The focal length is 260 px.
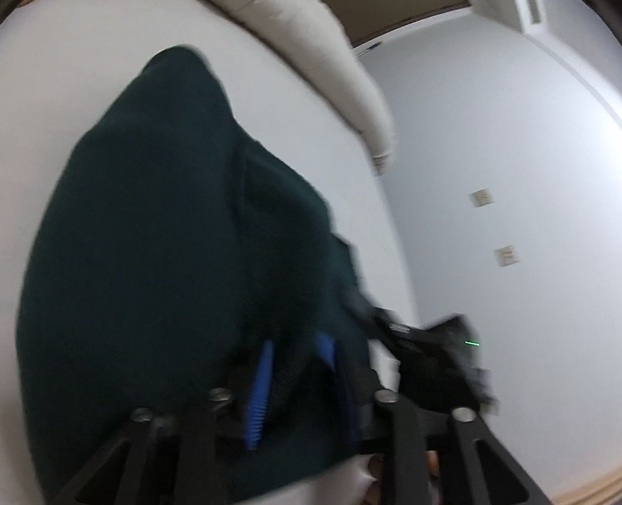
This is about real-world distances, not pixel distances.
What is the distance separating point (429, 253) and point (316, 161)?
99.9 cm

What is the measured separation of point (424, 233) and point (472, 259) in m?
0.277

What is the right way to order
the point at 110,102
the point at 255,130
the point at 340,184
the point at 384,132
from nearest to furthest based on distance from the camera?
the point at 110,102, the point at 255,130, the point at 340,184, the point at 384,132

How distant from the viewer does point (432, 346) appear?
5.72 inches

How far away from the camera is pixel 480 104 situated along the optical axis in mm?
1135

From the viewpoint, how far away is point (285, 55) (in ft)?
1.509

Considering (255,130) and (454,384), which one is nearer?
(454,384)

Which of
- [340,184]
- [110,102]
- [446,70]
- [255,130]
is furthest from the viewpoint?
[446,70]

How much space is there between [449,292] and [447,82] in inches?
53.82

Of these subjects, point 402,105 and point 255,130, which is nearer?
point 255,130

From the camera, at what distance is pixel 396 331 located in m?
0.160

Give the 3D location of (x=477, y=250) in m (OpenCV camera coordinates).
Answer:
(0.774, -0.024, 1.042)

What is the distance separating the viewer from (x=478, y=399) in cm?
11.9

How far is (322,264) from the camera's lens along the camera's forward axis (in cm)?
13.6

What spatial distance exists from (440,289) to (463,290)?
0.115 m

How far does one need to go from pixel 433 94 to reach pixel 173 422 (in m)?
1.874

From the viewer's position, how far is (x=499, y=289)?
3.083ft

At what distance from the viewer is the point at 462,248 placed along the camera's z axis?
3.570ft

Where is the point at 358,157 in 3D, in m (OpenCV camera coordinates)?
(0.107, -0.216, 0.558)

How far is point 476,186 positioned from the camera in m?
1.098

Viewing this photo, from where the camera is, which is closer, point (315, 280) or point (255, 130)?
point (315, 280)

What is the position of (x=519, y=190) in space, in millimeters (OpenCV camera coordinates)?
(1016, -327, 953)

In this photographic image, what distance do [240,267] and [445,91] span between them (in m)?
1.817
